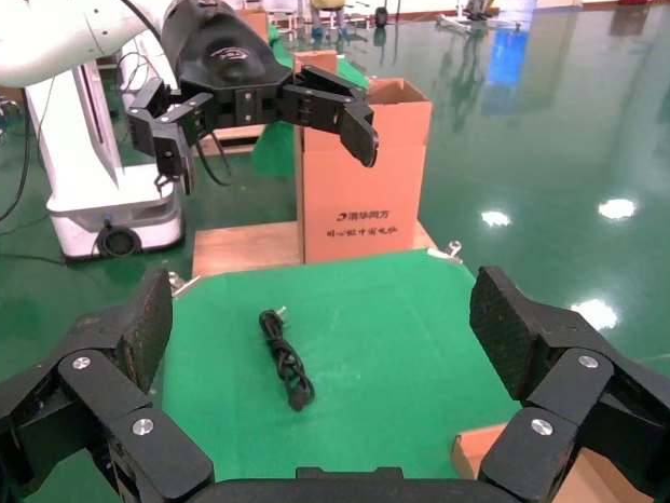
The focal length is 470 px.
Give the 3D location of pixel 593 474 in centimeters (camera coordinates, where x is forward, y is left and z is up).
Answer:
(60.1, -31.8, -27.6)

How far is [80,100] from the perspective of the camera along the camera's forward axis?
72.90 inches

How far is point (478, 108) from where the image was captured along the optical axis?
3.438 metres

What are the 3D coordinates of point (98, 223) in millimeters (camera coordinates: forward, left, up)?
(2086, 1093, 128)

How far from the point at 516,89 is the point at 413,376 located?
364.7cm

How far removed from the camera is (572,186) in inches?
96.86

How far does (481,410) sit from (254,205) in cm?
200.9

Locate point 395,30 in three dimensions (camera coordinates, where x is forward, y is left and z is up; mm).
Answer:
(5177, -640, 2384)

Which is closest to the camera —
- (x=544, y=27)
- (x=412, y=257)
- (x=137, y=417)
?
(x=137, y=417)

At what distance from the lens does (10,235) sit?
233.4 cm

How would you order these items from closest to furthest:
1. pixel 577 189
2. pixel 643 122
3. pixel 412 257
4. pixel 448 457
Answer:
pixel 448 457
pixel 412 257
pixel 577 189
pixel 643 122

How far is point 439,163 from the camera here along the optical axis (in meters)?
2.668

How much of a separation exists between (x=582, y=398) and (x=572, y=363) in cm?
1.2

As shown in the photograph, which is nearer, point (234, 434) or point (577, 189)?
point (234, 434)

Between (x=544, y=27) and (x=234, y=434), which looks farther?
(x=544, y=27)

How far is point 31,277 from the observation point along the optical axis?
2051mm

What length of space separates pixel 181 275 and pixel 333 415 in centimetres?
155.1

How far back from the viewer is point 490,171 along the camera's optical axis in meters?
2.601

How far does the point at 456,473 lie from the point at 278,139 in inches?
70.76

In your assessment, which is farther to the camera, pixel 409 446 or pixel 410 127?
pixel 410 127

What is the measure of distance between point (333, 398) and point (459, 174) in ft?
6.828

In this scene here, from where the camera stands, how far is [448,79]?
13.180 feet

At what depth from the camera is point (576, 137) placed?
2.981 meters
